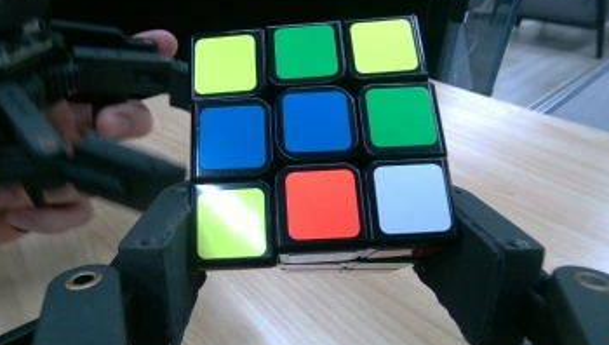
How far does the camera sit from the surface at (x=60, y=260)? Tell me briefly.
25.4 centimetres or so.

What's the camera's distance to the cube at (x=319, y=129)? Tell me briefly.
That's 9.0 centimetres.

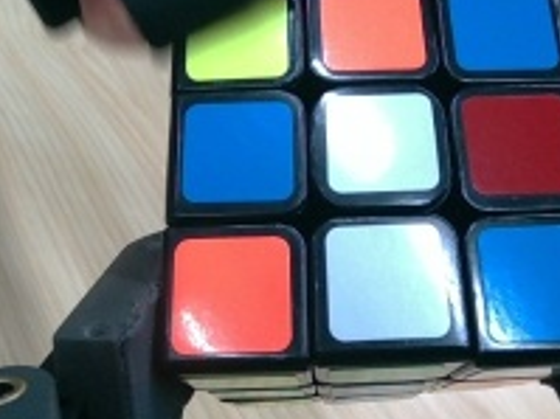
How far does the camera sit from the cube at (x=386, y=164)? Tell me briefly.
8.1 centimetres or so.

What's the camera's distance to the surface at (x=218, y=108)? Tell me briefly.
That's 8.5 centimetres.

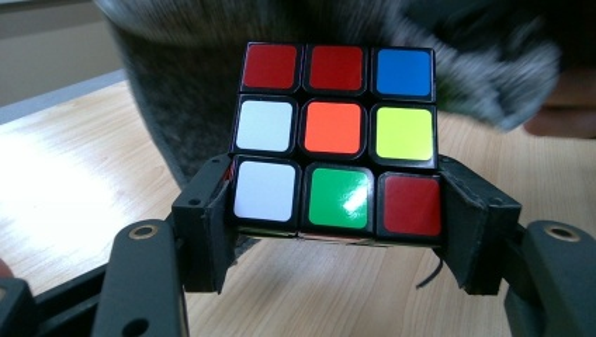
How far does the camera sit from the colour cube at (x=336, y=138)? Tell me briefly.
8.9 centimetres or so.

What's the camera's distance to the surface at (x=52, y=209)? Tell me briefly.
That's 24.1 centimetres.

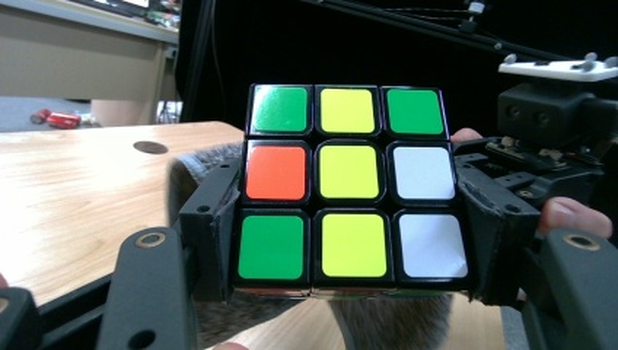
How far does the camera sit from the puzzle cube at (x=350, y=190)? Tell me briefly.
9.0 centimetres or so.

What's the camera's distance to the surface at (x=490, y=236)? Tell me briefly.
That's 7.5 centimetres.

